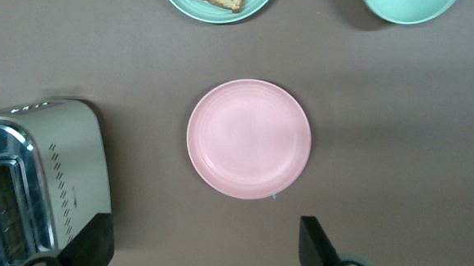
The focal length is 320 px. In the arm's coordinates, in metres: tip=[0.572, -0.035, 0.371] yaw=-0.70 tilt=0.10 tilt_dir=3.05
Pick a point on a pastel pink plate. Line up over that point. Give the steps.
Pastel pink plate: at (249, 137)
Going straight down, the gripper lands at: (239, 118)
Error right in the image ≈ 0.016 m
Error up in the image ≈ -0.033 m
Image right, in the arm's axes = (cos(yaw), sin(yaw)) = (cos(-0.70), sin(-0.70)) = (0.765, -0.644)
Image up, in the arm's axes = (-sin(yaw), cos(yaw)) = (0.644, 0.765)
Move = error right × image right + error up × image up = 0.016 × (0.765, -0.644) + (-0.033) × (0.644, 0.765) = (-0.009, -0.036) m
Target = tip + move = (0.572, -0.035) + (-0.009, -0.036) = (0.563, -0.071) m
Distance to move = √((-0.009)² + (-0.036)²) = 0.037 m
Lined up to begin with (within 0.02 m)? 0.037 ≥ 0.02, so no
